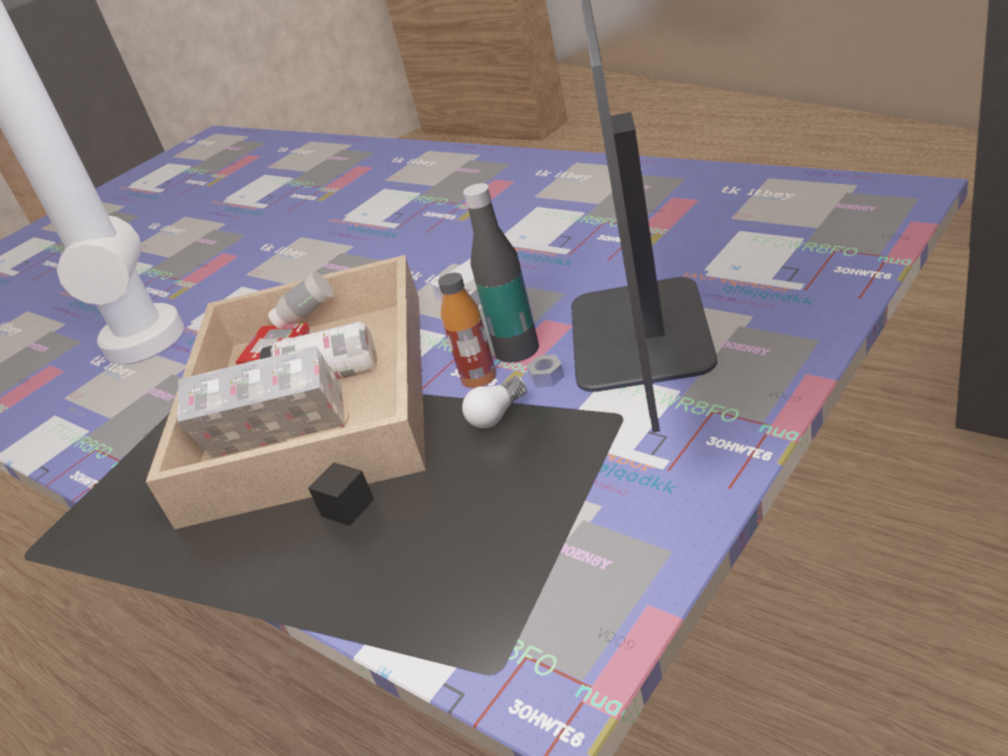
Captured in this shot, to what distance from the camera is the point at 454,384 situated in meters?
1.169

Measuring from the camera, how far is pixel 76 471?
1200 millimetres

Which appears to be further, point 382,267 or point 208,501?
point 382,267

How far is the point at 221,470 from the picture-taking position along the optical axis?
1.015 meters

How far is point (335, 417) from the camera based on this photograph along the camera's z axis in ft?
3.663

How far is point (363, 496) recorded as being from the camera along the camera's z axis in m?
1.005

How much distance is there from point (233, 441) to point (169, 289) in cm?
58.4

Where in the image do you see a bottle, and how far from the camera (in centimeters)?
[301,300], 128.1 centimeters

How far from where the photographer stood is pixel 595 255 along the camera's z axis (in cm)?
135.9

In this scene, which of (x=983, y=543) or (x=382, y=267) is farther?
(x=983, y=543)

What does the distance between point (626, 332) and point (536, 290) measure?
0.653 ft

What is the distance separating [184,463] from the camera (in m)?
1.098

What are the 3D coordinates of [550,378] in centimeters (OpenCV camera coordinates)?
(5.7, 0.1, 111.1)

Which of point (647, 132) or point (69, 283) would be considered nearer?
point (69, 283)

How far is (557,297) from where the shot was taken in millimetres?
1285

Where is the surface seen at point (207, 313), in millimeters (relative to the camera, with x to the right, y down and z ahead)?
(-428, -93, 1317)

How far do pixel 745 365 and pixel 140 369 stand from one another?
892 mm

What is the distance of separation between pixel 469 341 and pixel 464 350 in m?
0.016
